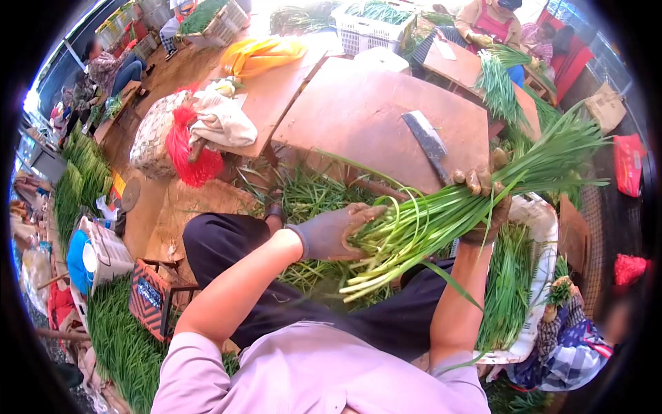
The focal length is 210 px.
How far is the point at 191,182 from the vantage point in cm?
68.2

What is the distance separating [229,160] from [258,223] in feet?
1.769

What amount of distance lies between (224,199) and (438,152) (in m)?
0.923

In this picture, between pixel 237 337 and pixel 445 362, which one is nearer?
pixel 445 362

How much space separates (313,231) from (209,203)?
33.45 inches

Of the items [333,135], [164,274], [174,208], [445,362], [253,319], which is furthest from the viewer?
[174,208]

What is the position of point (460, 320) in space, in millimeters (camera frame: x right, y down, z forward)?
(232, 210, 294)

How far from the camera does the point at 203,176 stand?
70.6 centimetres

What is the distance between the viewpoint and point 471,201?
255 mm

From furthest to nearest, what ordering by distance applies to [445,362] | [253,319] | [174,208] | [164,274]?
[174,208], [164,274], [253,319], [445,362]

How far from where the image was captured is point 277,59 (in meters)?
0.614

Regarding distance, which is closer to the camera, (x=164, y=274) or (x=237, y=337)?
(x=237, y=337)

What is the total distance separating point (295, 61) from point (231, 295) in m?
0.785

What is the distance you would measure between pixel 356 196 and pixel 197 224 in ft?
2.114

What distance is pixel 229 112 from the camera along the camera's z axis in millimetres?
538

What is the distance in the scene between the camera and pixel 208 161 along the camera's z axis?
69.1 centimetres

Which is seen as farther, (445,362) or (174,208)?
(174,208)

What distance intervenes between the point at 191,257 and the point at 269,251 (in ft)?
0.806

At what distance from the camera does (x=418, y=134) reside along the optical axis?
0.541 m

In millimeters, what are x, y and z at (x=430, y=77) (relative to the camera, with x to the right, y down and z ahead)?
(617, -819, 1065)

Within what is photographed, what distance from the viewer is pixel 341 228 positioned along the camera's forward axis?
0.330 metres

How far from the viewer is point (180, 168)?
2.034 feet

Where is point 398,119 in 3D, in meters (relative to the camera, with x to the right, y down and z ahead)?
(0.190, -0.253, 0.563)
